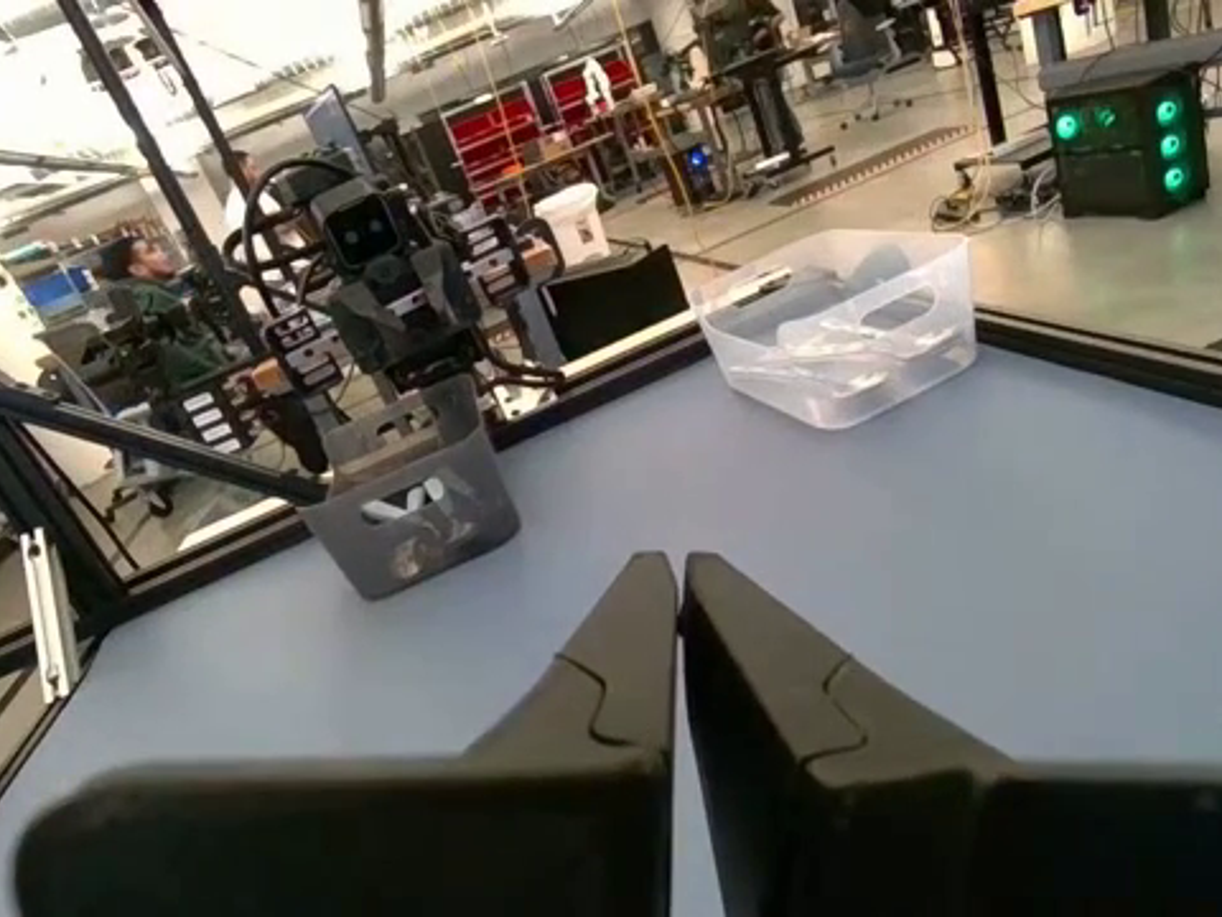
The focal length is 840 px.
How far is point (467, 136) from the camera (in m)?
4.503
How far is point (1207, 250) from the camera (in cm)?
255.2
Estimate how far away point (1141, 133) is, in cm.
284.3
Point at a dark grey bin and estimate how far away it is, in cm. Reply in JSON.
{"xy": [383, 551], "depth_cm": 55.7}
